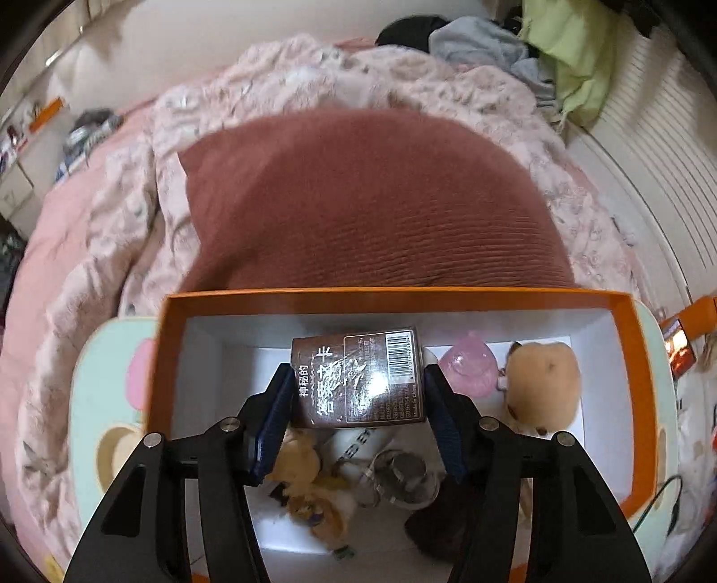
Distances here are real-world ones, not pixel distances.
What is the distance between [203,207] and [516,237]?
24.3 cm

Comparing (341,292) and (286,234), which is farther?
(286,234)

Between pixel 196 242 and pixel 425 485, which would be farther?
pixel 196 242

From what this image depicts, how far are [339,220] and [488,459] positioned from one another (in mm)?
127

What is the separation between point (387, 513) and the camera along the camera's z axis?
0.111m

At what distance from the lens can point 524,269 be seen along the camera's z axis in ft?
0.488

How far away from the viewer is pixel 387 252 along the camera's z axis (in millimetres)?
144

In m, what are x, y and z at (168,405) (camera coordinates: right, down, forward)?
(-0.078, 0.043, 0.090)

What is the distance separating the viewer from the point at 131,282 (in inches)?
11.61

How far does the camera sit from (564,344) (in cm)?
12.9

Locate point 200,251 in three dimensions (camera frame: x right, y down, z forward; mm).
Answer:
(-99, -31, 153)

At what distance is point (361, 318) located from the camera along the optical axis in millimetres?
115

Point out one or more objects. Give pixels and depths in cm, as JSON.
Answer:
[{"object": "brown card box", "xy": [359, 381], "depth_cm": 10.5}, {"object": "orange box", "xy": [173, 359], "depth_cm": 9.7}]

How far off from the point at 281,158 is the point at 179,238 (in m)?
0.218

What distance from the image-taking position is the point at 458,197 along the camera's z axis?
0.142m

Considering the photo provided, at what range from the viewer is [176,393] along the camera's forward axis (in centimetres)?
9.6

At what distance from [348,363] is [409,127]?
0.154m

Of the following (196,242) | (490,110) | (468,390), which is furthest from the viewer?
(490,110)
